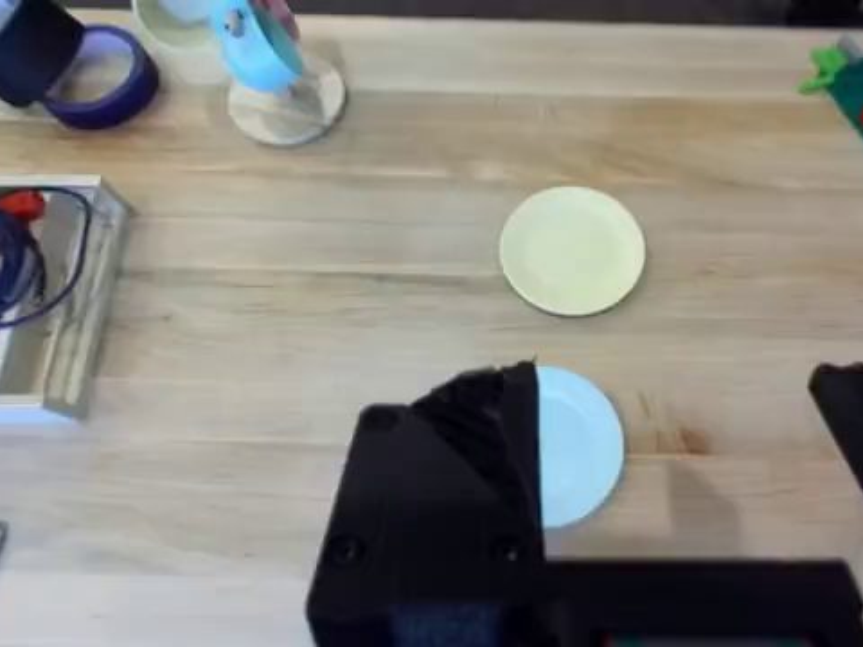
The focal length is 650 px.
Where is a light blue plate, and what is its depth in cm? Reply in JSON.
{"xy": [583, 446], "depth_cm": 46.8}
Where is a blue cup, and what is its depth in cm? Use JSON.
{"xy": [259, 44], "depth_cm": 45.9}
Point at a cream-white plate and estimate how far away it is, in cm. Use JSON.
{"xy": [570, 252], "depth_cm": 52.3}
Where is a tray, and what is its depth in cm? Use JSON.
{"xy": [81, 295], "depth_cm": 50.2}
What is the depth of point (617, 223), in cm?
53.0
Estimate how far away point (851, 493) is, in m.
0.46
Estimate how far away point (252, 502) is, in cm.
46.0
